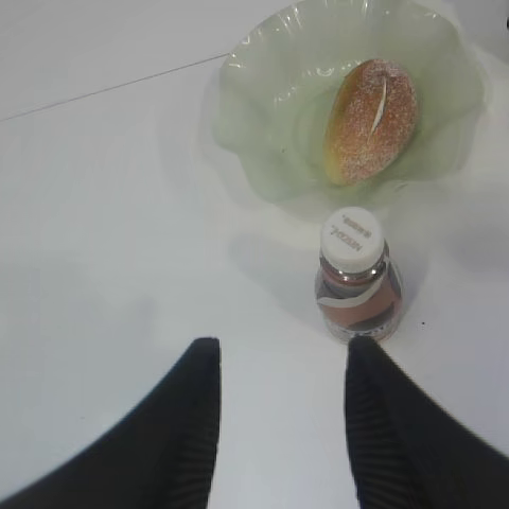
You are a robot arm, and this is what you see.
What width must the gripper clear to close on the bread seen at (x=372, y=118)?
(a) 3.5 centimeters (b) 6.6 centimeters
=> b
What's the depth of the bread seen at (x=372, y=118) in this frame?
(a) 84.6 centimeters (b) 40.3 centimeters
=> b
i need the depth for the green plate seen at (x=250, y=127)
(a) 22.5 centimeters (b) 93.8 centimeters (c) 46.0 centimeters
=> c
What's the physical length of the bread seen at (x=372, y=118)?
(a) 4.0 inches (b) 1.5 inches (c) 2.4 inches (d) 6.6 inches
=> a
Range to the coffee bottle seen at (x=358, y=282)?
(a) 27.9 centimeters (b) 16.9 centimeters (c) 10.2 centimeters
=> a
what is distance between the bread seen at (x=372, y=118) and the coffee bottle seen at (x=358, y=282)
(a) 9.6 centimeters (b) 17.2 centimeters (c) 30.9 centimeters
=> b
